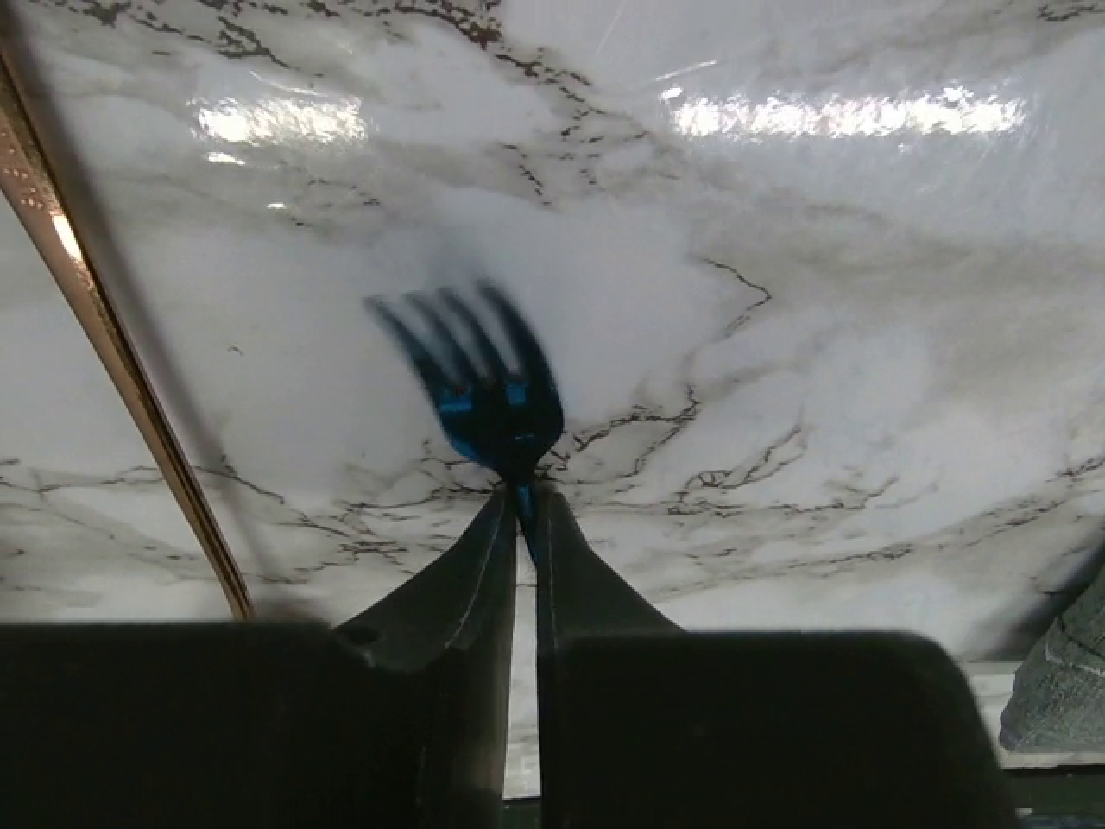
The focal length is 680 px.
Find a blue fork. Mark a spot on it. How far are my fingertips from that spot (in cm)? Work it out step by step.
Where the fingertips would meet: at (528, 508), depth ≈ 14.9 cm
Blue fork: at (496, 401), depth ≈ 12.8 cm
Forward = object depth - fingertip depth = 12.8 - 14.9 = -2.1 cm
Right of the fingertips ≈ -0.5 cm
Down from the fingertips ≈ -2.3 cm
Straight-line distance = sqrt(forward^2 + right^2 + down^2) = sqrt((-2.1)^2 + (-0.5)^2 + (-2.3)^2) = 3.2 cm
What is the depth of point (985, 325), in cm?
12.4
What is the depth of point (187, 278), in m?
0.11
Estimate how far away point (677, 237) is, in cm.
10.8
